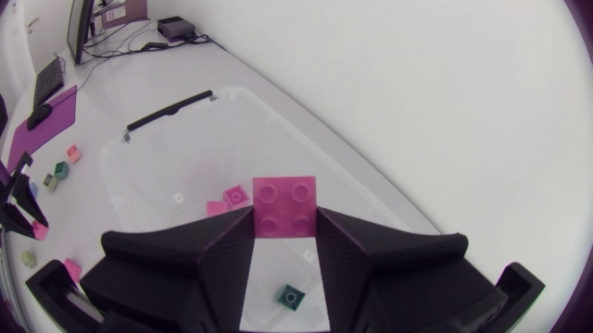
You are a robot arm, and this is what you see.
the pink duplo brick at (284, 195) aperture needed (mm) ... 29
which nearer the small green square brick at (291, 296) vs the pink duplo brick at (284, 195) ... pink duplo brick
